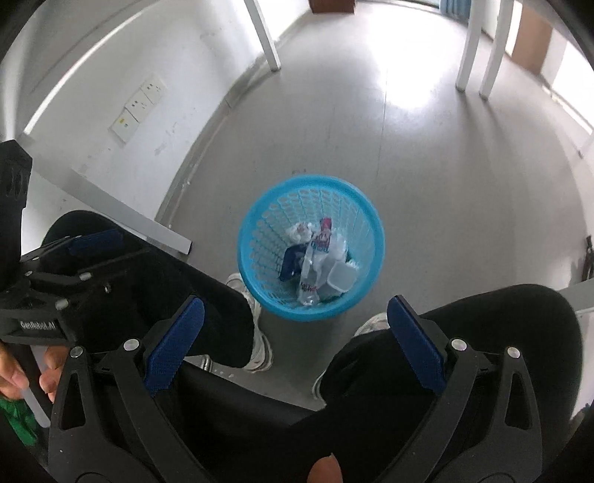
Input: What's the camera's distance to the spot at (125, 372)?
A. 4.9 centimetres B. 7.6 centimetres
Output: A
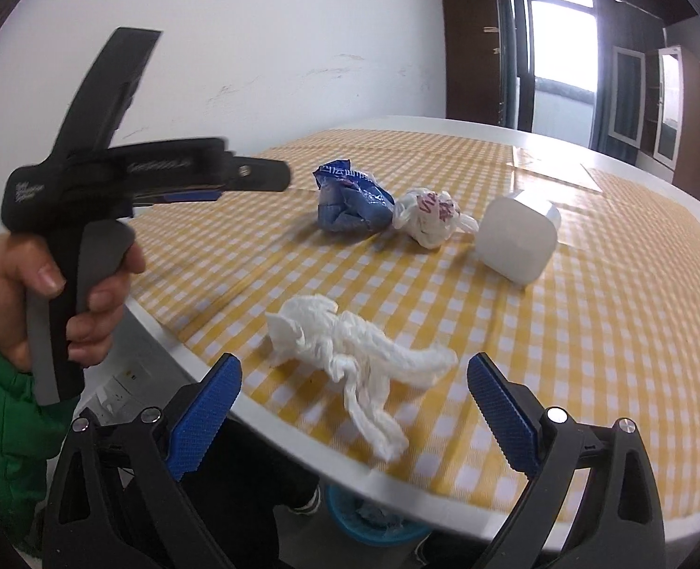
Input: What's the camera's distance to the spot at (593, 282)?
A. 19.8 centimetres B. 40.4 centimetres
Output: A
